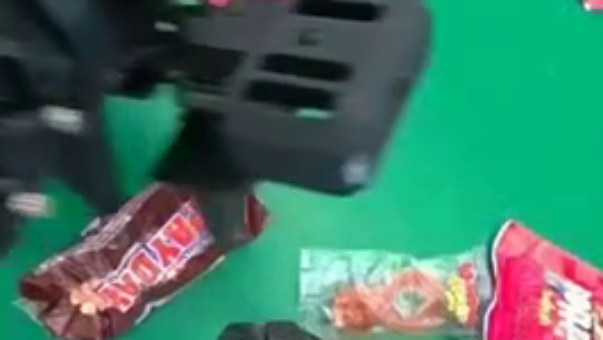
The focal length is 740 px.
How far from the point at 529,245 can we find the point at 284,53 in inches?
6.87

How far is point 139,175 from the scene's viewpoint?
0.292 metres

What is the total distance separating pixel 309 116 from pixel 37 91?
0.059m

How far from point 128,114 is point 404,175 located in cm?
11.6

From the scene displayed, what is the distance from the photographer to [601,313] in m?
0.294

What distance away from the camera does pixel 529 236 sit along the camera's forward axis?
31.3 centimetres

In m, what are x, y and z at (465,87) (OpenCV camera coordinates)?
(0.067, -0.034, 0.330)

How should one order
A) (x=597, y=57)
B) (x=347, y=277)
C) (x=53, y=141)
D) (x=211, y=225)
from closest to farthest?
1. (x=53, y=141)
2. (x=211, y=225)
3. (x=347, y=277)
4. (x=597, y=57)

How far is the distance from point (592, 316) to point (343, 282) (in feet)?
0.302

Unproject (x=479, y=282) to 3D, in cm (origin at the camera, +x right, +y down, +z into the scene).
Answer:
(6.6, 4.3, 29.2)

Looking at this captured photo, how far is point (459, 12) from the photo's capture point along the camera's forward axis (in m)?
0.339

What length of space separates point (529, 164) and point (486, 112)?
0.091ft

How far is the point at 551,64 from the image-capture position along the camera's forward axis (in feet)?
1.115

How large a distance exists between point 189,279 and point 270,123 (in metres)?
0.122

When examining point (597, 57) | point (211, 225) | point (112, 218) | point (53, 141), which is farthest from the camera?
point (597, 57)

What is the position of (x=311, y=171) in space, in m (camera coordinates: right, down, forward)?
(0.002, 0.000, 0.169)

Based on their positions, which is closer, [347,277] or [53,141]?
[53,141]

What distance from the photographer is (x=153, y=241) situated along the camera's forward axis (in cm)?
26.1

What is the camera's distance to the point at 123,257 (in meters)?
0.257

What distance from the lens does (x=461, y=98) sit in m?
0.328

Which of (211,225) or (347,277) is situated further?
(347,277)

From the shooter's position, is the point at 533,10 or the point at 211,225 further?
the point at 533,10

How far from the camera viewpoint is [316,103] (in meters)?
0.169
